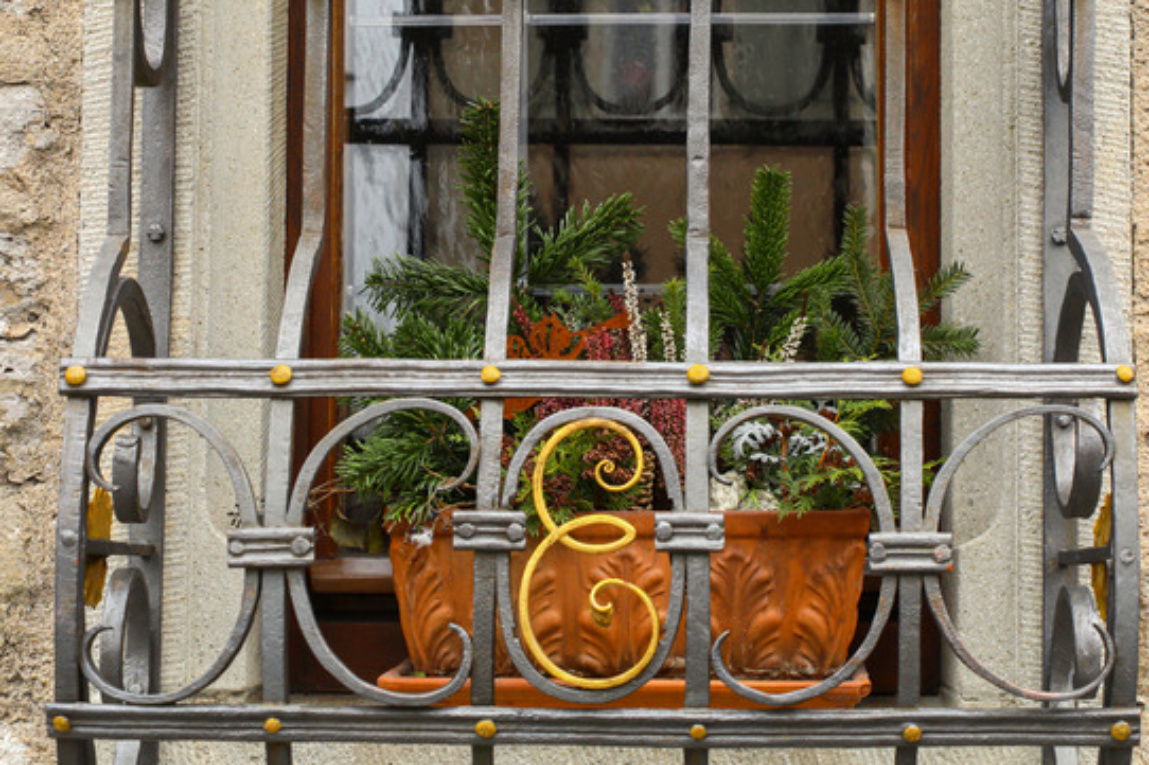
The distance between the lens and the evergreen pine branch located at [768, 229] is 6.3 ft.
In camera coordinates, the horizontal iron bar located at [605, 730] has a depth of 5.6 ft.
Seen from the camera, the terracotta planter pot located at [747, 596] lies at a depth of 6.0 ft.
The straight-line distance between the gold s-shaped ornament located at [590, 549] and the horizontal iron bar located at [605, 730] is 0.5 ft.
The plant arrangement in pot located at [611, 465] has a depth from the camera of 6.0 ft.
The gold s-shaped ornament located at [590, 549] has a depth from the camera of 5.7 ft.
The range from the camera to pixel [420, 571] is 6.1 ft.
From the viewpoint of this photo, pixel [1147, 85] is 6.7 ft away.
